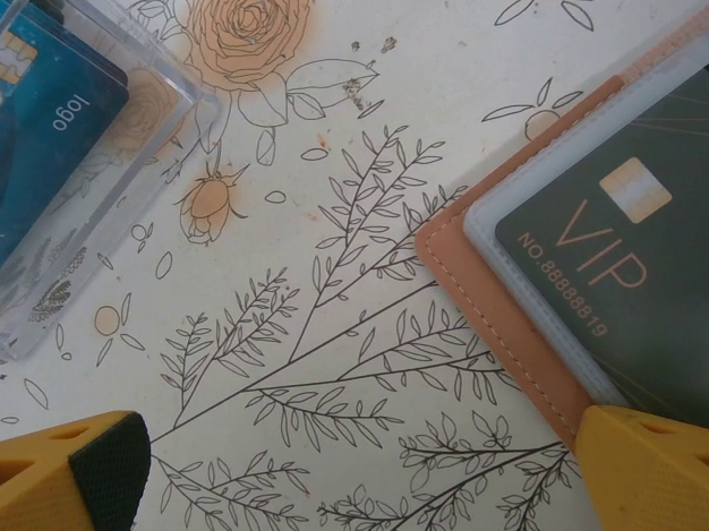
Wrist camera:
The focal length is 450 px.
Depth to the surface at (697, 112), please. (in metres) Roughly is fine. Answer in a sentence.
The estimated depth of the surface at (697, 112) from the camera is 0.09 m.

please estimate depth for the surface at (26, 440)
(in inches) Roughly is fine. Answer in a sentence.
The surface at (26, 440) appears at a camera distance of 3 in.

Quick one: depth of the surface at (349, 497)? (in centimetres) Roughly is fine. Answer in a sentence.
The depth of the surface at (349, 497) is 11 cm.

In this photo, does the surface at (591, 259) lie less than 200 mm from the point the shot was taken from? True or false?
true

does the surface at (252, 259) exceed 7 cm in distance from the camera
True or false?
true

